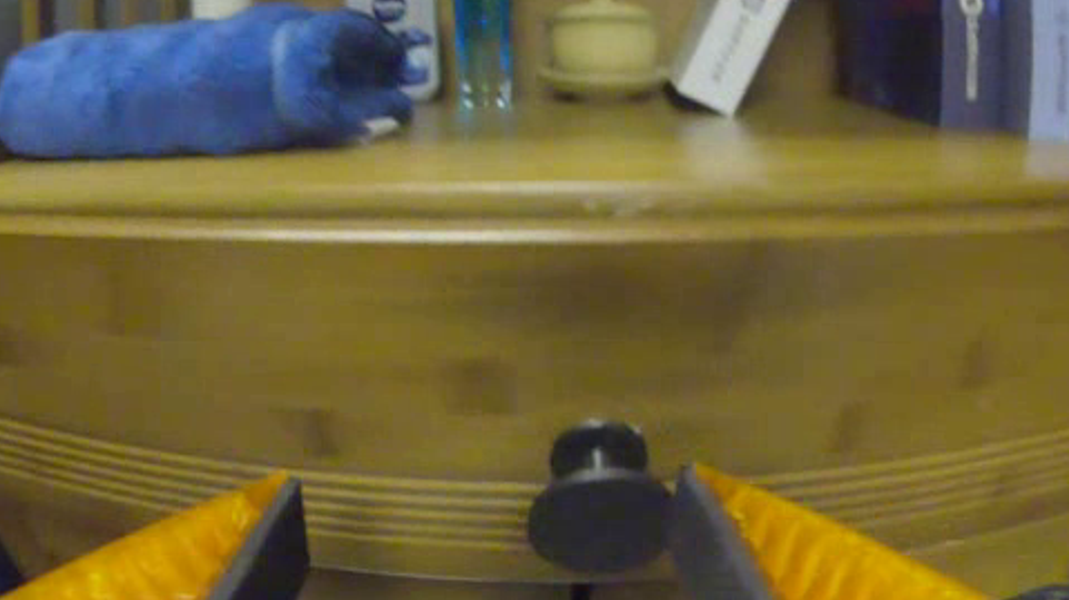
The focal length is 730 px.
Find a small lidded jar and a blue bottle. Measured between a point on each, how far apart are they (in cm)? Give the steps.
Small lidded jar: pixel (603, 41), depth ≈ 42.1 cm
Blue bottle: pixel (480, 3), depth ≈ 43.9 cm
Gap in the image plane ≈ 8.1 cm
Depth gap = 43.9 - 42.1 = 1.8 cm
Straight-line distance = √(gap in the image plane² + depth gap²) = √(8.1² + 1.8²) = 8.3 cm
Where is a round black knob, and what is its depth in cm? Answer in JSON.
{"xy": [599, 498], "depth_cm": 16.4}
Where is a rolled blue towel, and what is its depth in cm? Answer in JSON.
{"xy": [197, 81], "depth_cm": 25.2}
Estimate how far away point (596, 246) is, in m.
0.183
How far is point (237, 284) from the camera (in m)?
0.191
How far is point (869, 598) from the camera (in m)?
0.086
